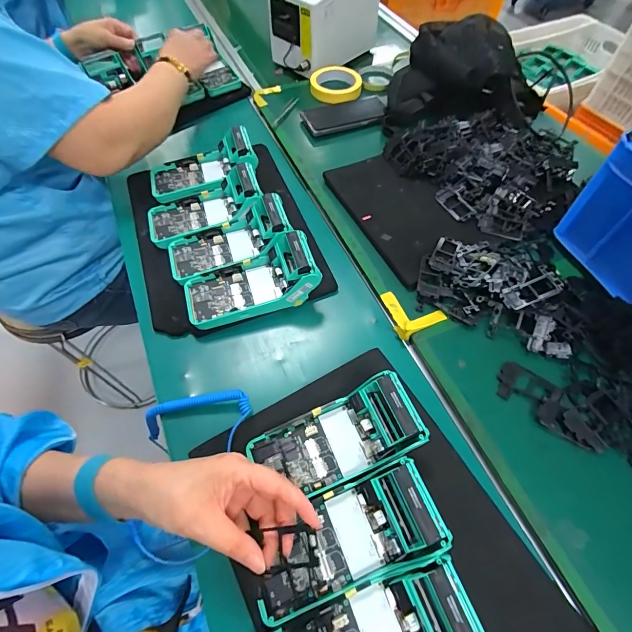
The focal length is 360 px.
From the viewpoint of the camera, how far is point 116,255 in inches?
28.26

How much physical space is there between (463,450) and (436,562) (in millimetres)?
123

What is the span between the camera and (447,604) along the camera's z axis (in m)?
0.27

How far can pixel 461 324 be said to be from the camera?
1.493ft

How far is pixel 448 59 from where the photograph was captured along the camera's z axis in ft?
1.96

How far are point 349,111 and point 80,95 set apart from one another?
473mm

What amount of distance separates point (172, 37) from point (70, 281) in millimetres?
503

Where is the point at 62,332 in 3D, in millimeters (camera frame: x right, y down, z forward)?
(-564, 37, 801)

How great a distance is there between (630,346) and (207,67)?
2.824ft

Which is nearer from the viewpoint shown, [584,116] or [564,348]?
[564,348]

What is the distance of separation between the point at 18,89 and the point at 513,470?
2.305 feet

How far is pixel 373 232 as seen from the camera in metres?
0.53

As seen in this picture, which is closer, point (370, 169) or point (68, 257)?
point (370, 169)

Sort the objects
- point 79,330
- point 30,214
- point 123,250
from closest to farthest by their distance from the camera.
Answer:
point 30,214, point 123,250, point 79,330

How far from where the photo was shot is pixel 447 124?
59.3cm

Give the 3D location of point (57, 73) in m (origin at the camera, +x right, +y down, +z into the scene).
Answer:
(-0.327, -0.306, 0.455)

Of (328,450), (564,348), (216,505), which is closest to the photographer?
(216,505)

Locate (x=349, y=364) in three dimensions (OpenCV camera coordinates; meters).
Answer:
(0.041, 0.059, 0.439)

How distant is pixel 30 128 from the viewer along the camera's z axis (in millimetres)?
449

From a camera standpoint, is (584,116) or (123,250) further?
(584,116)

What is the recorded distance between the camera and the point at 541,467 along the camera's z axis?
0.37 m

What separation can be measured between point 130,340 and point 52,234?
0.75 metres

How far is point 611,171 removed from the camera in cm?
41.9
